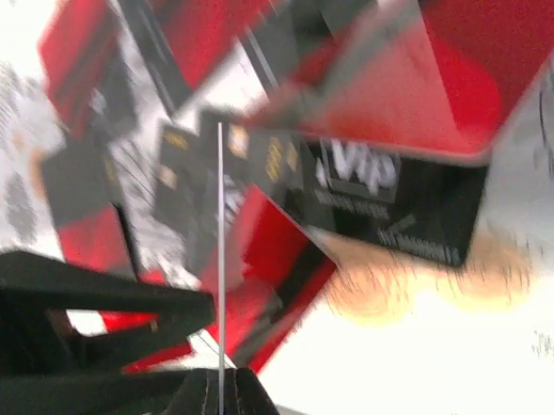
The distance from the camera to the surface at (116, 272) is 27.8 centimeters.
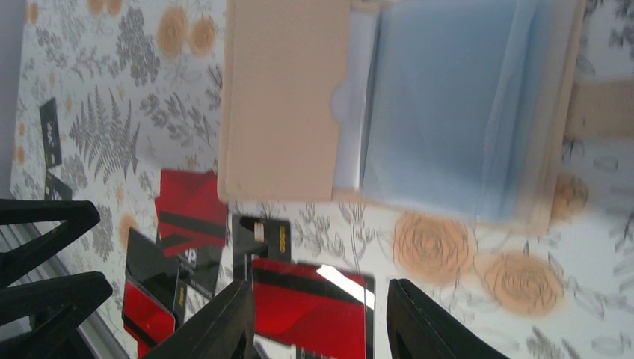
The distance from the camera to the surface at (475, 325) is 14.9 centimeters.
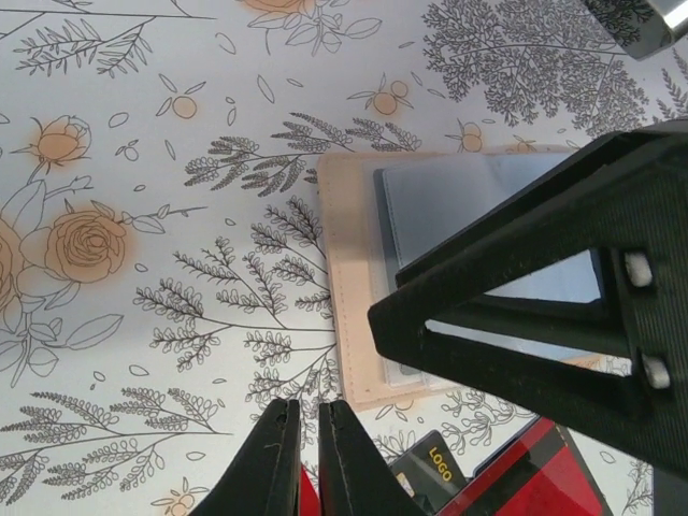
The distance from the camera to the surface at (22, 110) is 15.6 centimeters.
